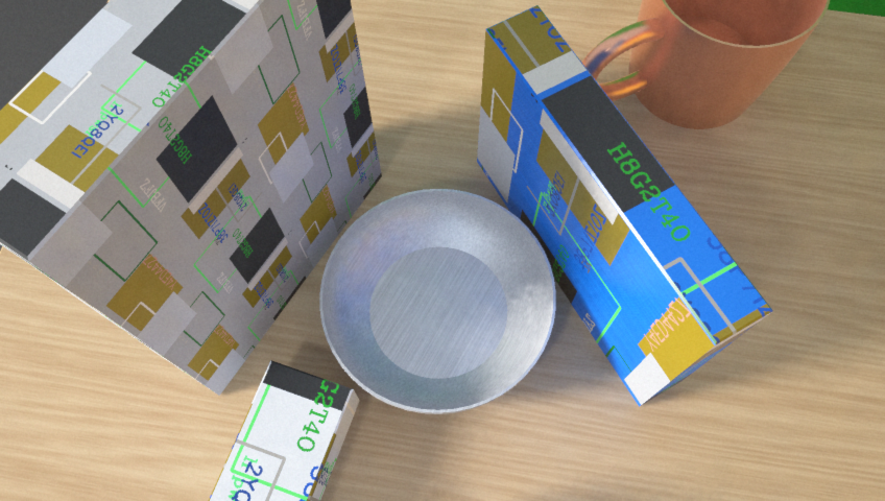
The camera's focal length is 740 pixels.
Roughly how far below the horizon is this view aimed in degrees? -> roughly 67 degrees
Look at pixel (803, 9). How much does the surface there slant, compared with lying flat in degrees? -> roughly 87 degrees
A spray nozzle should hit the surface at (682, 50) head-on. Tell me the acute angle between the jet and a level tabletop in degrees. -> roughly 2 degrees
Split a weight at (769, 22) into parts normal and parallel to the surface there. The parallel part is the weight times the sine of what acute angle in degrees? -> roughly 85 degrees
